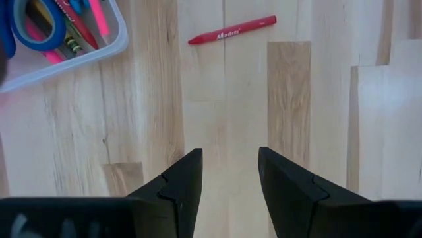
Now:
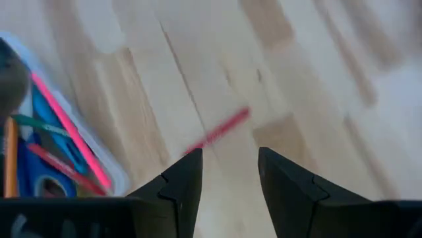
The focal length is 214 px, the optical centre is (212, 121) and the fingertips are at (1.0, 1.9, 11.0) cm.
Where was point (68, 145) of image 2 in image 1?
out of view
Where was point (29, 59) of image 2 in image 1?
out of view
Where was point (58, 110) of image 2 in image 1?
out of view
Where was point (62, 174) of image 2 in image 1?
[53, 2]
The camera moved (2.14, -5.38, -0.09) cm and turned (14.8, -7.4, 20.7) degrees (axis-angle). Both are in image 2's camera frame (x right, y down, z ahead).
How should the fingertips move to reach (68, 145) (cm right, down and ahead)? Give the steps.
In image 1: out of view, so can't triangulate
Depth ≈ 21.9 cm
Right of the camera ≈ -14.9 cm
Down from the camera ≈ 2.5 cm
From the fingertips = (right, down, depth) - fingertips = (-14.9, 2.5, 21.9) - (1.0, 1.9, 11.0) = (-15.9, 0.6, 10.9) cm
Between the fingers? no
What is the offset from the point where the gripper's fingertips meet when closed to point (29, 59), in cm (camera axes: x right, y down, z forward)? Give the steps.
In image 1: out of view, so can't triangulate
Depth ≈ 22.9 cm
Right of the camera ≈ -19.9 cm
Down from the camera ≈ -6.7 cm
From the fingertips = (right, down, depth) - fingertips = (-19.9, -6.7, 22.9) - (1.0, 1.9, 11.0) = (-20.9, -8.6, 11.9) cm
Between the fingers? no
